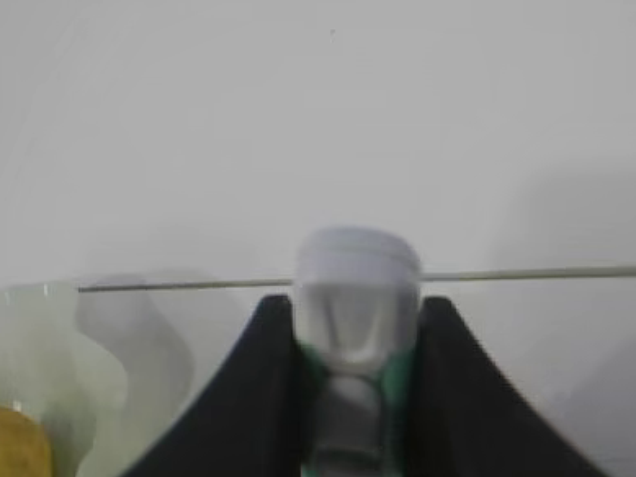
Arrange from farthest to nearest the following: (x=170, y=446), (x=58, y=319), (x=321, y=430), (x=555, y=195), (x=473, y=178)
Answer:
(x=58, y=319) → (x=473, y=178) → (x=555, y=195) → (x=321, y=430) → (x=170, y=446)

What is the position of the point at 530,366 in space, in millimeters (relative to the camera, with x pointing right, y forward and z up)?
(81, 308, -48)

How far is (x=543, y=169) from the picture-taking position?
351 millimetres

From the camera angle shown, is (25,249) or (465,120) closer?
(465,120)

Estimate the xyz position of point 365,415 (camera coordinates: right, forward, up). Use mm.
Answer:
(6, 105, -22)

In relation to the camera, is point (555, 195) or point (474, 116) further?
point (474, 116)

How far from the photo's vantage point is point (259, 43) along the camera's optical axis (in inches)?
20.76

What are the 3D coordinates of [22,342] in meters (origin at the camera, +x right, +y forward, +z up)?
(-0.152, 0.432, -0.052)

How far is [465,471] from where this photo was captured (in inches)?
2.99

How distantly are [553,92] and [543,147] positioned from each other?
0.105ft

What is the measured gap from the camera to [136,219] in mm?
497

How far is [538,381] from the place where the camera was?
11.95 inches

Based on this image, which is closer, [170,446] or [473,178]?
[170,446]

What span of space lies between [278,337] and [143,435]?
0.31 meters

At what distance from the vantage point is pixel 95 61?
63.8 centimetres

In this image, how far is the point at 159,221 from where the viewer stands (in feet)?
1.59

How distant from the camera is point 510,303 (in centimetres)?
32.6

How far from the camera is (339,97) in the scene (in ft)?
1.49

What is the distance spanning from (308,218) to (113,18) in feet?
1.12

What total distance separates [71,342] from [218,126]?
16.9 centimetres

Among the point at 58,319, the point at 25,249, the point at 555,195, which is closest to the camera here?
the point at 555,195

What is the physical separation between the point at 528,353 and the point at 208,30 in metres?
0.36

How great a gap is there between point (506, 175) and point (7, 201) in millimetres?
388
